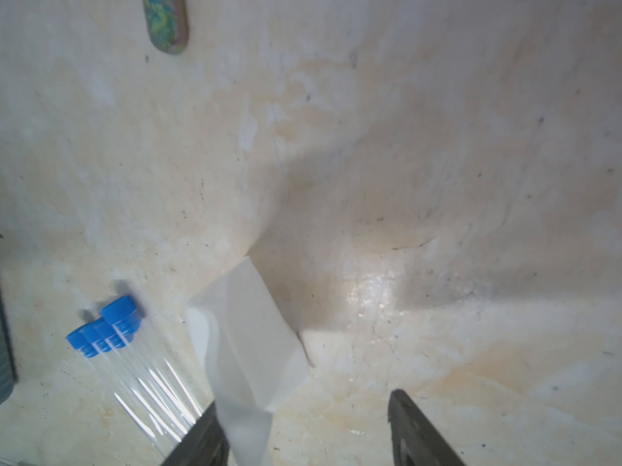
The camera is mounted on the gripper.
Q: Can you tell how far the surface at column 320, row 153 is from the camera, in centimeters?
A: 10.1 cm
Q: The knife at column 167, row 23 is how far from the camera, in centimeters?
A: 9.7 cm
Q: is the surface at column 298, row 187 more distant from the lens than the surface at column 339, row 367
Answer yes or no.
A: no
Q: Work out how far the surface at column 460, row 25 is from the knife at column 167, row 23. Report lengths in centimeters.
A: 9.7 cm
Q: For this photo, is the surface at column 102, row 226 or the surface at column 460, row 25 closer to the camera?
A: the surface at column 460, row 25
Q: Depth of the surface at column 336, row 247 from the viewer, in centimeters?
A: 11.2 cm
Q: what's the real distance the surface at column 102, row 226 to the surface at column 298, row 187
Report lengths in centimeters.
A: 12.3 cm
